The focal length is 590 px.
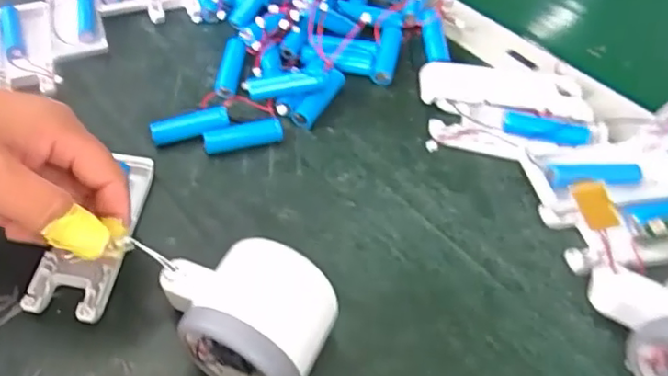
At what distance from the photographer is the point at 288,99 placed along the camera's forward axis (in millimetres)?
388

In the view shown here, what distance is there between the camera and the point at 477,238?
1.165 feet

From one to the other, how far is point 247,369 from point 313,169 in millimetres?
138

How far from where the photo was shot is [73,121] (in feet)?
0.88

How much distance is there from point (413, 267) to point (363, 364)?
2.51 inches

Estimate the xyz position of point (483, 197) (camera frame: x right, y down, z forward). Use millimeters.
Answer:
(88, 4, 376)

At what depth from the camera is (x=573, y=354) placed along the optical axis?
1.068ft

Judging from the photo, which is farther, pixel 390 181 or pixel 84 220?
pixel 390 181

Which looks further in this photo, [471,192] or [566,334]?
[471,192]

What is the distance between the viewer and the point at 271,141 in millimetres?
379

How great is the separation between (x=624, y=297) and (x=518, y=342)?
0.176 feet

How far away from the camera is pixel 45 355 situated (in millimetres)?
287

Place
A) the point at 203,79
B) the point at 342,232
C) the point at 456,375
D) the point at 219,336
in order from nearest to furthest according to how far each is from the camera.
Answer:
the point at 219,336
the point at 456,375
the point at 342,232
the point at 203,79

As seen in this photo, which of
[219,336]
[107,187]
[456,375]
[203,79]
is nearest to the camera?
[219,336]

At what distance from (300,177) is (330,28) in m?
0.13

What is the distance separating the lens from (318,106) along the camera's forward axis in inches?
15.34

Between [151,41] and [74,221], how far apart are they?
0.22 m

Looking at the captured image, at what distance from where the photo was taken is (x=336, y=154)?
1.256 feet

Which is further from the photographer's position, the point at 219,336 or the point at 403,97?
the point at 403,97

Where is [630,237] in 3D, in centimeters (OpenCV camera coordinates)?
(16.1, 2.6, 36.1)

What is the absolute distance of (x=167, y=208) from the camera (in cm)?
34.3

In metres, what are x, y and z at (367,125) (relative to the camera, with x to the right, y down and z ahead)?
(0.021, -0.043, 0.403)

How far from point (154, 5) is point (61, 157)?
0.21m
